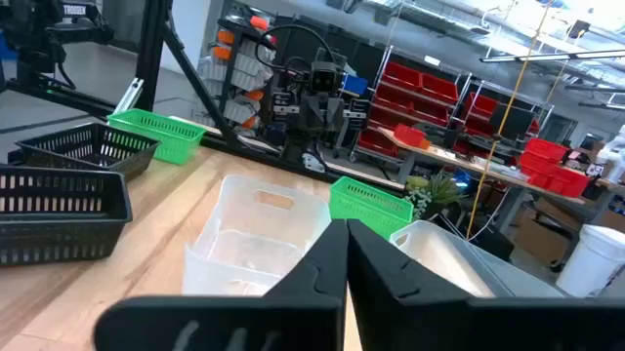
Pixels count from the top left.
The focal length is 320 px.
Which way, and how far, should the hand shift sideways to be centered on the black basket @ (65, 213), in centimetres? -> left 28.8 centimetres
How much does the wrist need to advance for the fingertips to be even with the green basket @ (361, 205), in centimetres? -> 39.4 centimetres
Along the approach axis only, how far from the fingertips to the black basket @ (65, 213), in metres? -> 0.218 metres
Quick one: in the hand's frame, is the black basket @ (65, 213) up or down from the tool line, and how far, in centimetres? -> down 10.6 centimetres
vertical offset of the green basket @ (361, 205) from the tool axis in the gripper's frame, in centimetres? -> down 18.0 centimetres
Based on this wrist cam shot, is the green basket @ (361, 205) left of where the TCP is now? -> no
